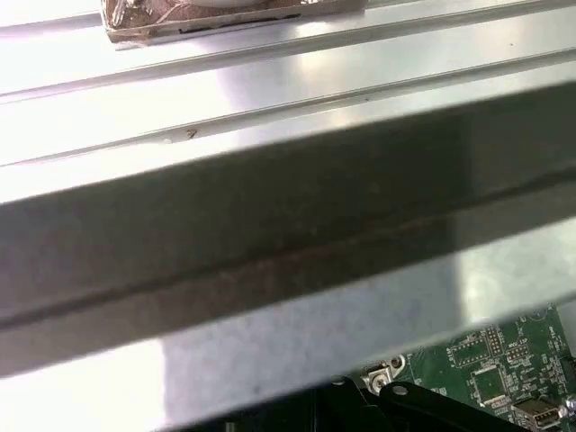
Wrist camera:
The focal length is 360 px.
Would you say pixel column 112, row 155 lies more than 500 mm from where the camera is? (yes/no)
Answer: no
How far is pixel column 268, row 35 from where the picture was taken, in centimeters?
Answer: about 21.9 cm
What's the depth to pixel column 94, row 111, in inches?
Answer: about 8.0 in
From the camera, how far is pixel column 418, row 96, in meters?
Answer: about 0.228 m
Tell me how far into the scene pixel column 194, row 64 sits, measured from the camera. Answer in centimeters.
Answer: about 21.3 cm
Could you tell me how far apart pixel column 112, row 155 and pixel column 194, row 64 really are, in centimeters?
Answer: about 7.3 cm
